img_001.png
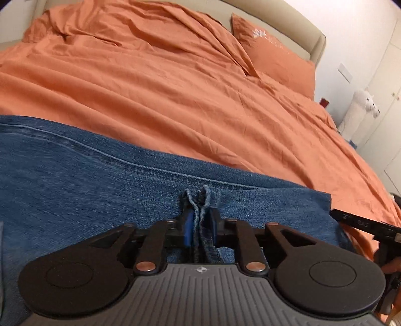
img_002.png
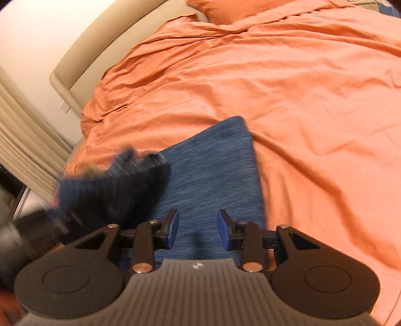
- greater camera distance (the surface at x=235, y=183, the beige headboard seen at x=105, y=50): beige headboard seen at x=105, y=50
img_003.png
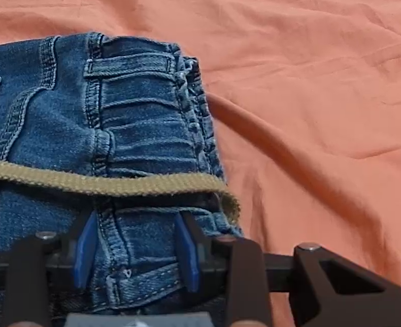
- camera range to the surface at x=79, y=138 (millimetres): 169
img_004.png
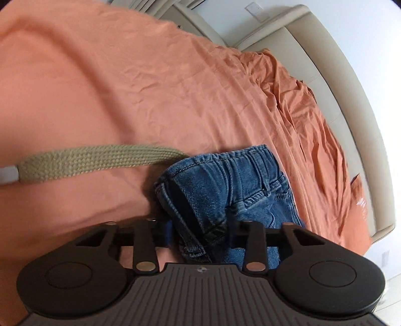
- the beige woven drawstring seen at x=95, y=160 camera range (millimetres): 101
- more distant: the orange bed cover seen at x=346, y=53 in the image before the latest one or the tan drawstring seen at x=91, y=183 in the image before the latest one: orange bed cover
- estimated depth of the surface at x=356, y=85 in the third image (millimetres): 266
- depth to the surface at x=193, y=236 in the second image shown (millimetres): 180
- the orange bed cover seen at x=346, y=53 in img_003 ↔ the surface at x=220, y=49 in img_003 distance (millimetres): 108
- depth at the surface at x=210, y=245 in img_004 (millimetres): 118
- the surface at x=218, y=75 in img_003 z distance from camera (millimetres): 281
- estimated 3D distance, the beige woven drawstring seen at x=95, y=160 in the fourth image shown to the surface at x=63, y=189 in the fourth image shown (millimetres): 28
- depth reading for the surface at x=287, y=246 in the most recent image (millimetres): 73
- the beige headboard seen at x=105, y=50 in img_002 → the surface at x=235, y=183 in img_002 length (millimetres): 1271
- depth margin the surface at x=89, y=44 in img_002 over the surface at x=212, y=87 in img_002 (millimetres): 538
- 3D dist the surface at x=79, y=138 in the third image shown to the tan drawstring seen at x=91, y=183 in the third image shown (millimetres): 37
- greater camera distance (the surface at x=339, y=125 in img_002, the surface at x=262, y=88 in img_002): surface at x=262, y=88 in img_002
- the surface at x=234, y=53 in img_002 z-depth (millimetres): 462
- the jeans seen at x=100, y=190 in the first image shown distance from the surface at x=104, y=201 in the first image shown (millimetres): 10
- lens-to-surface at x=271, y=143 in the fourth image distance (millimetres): 343
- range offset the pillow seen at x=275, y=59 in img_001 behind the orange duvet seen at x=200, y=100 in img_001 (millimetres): 488
